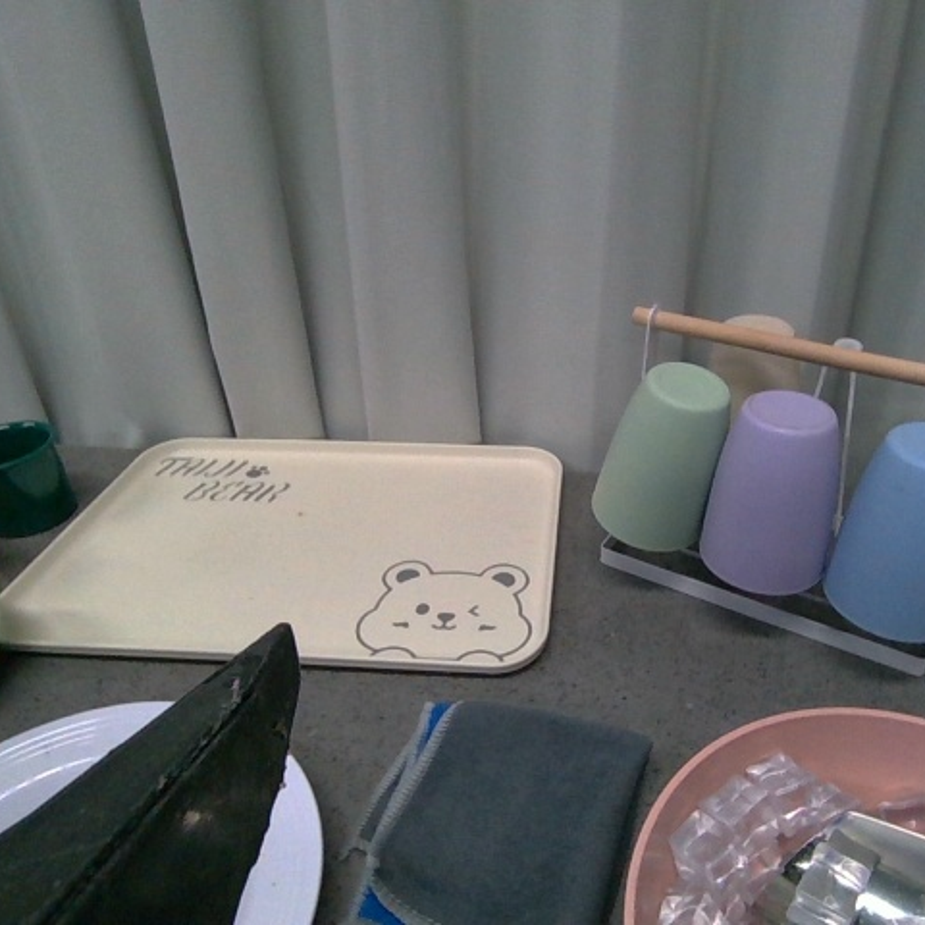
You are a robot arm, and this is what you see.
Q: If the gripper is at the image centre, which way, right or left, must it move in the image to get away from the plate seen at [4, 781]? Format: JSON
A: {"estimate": "right"}
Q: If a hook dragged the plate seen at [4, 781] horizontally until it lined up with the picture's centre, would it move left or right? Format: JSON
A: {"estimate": "right"}
